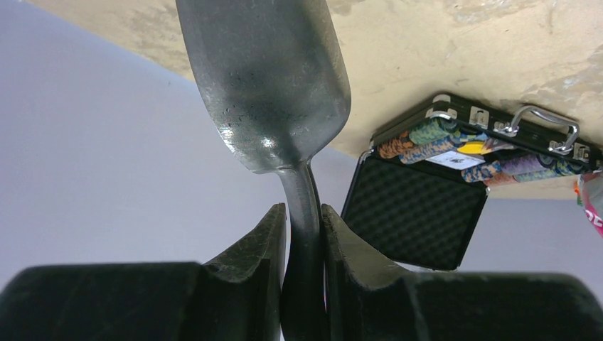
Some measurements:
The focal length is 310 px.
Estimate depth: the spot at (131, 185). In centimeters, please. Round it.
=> 51 cm
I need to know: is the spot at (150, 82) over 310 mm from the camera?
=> yes
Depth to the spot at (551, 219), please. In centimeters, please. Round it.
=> 82 cm
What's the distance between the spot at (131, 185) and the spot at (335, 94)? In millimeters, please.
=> 506 mm
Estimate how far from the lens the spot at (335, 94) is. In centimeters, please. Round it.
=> 10 cm
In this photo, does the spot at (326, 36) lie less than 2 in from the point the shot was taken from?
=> no
